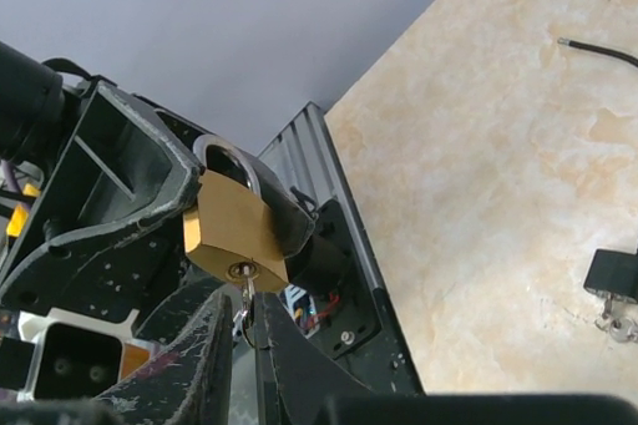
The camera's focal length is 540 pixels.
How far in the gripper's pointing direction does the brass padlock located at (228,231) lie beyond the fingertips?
1.9 cm
